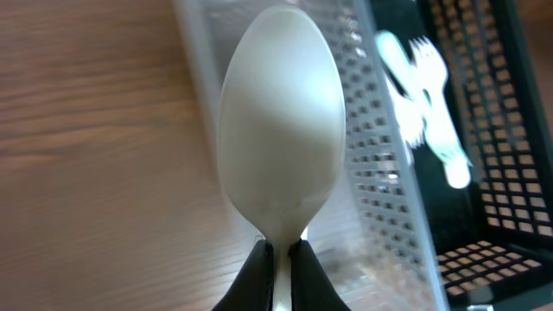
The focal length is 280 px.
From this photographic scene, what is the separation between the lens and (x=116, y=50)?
0.854 feet

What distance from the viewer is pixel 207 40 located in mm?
271

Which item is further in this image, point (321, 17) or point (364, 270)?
point (364, 270)

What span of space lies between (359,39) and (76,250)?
11.74 inches

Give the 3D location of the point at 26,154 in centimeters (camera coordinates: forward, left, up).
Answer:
(24.7, 22.5, 0.2)

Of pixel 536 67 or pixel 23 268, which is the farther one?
pixel 536 67

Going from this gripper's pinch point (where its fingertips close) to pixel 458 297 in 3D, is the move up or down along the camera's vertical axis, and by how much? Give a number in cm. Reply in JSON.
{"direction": "down", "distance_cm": 7.3}

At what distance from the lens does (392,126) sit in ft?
0.642

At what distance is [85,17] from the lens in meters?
0.259

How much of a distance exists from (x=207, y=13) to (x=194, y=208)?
18.9 centimetres

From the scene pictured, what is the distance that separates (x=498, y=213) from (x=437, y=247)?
6.3cm

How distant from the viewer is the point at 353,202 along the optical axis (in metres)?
0.280

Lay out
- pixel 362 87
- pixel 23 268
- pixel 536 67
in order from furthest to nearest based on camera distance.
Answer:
pixel 536 67
pixel 23 268
pixel 362 87

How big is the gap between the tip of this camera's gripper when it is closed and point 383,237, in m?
0.180

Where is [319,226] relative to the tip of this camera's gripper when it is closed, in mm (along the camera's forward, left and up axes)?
(180, -41, -35)

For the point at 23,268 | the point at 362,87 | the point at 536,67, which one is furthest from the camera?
the point at 536,67

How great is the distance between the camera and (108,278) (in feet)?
0.824

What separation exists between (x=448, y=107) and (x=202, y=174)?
0.838 feet

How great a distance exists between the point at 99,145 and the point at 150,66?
0.286 feet

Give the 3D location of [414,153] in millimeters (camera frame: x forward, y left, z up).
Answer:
(283, -137, 3)

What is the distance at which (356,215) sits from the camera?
280 mm

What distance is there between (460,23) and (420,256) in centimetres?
21.1

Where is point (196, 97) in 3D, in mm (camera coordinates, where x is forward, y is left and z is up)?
(267, 78, 56)

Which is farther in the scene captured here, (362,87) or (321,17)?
(321,17)

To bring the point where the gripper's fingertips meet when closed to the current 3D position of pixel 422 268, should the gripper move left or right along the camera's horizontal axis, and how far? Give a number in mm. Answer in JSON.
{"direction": "right", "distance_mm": 104}

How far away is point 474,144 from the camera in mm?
270

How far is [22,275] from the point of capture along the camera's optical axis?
24.3 centimetres
